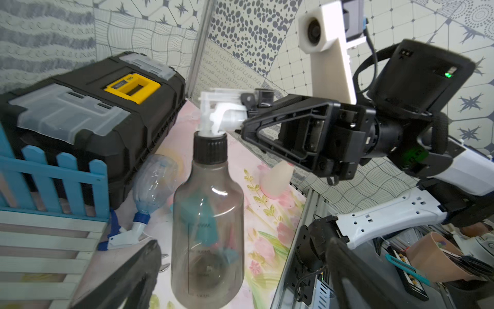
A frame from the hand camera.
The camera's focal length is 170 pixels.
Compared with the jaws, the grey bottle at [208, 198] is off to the left.
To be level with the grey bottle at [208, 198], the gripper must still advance 5 cm.
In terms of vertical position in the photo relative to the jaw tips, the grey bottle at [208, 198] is further up.
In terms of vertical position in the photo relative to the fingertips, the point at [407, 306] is further down.
